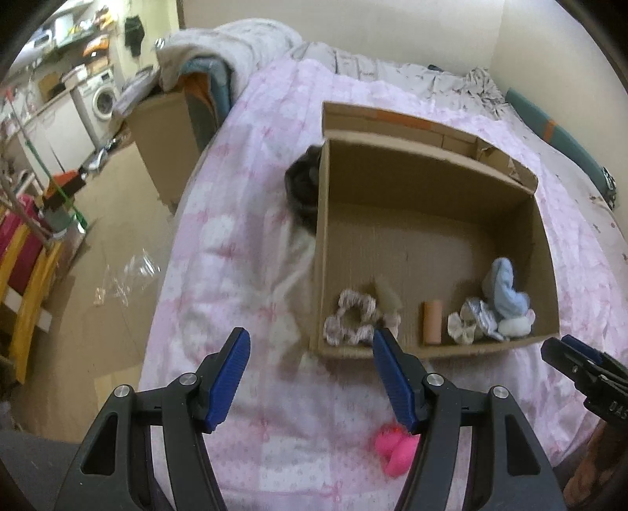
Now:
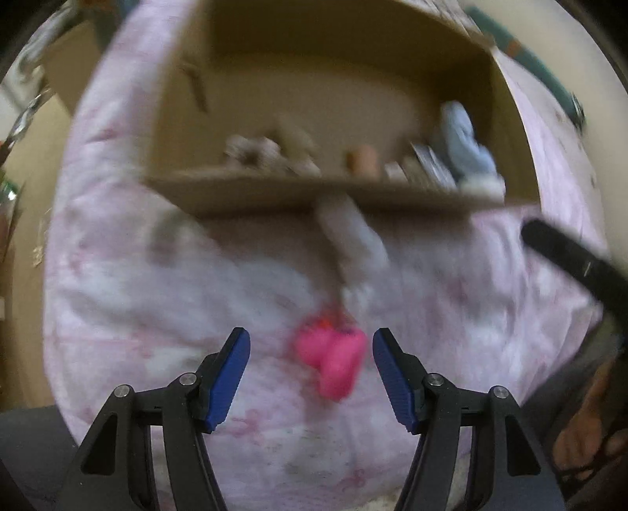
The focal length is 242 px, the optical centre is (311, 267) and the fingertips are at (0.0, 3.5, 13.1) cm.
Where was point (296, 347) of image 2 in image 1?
[374, 442]
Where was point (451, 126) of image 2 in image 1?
[497, 281]
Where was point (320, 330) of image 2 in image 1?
[393, 433]
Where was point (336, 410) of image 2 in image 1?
[393, 484]
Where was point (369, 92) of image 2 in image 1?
[440, 247]
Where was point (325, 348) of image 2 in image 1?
[395, 445]
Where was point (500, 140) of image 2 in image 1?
[534, 276]
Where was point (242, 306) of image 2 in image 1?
[342, 414]
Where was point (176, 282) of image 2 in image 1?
[295, 394]
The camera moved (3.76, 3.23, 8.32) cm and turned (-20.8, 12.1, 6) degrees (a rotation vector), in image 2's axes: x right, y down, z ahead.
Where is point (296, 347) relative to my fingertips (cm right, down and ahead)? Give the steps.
Same point in image 1: (374, 442)
Lens distortion: too large to triangulate
Depth by eye ≈ 14.0 cm
Right of the camera ≈ -0.9 cm
Down from the camera ≈ 4.8 cm
Offset = (right, down, depth) - fingertips = (-0.9, 4.8, 14.0) - (0.0, 3.5, 13.1) = (-0.9, 1.3, 0.9) cm
Between the fingers? maybe
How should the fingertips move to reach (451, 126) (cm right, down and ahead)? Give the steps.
Same point in image 1: (497, 281)
Lens distortion: too large to triangulate
Depth by eye ≈ 15.6 cm
Right of the camera ≈ 12.0 cm
Down from the camera ≈ -12.1 cm
Offset = (right, down, depth) - fingertips = (12.0, -12.1, 15.6) - (0.0, 3.5, 13.1) = (12.0, -15.6, 2.5) cm
Between the fingers? no
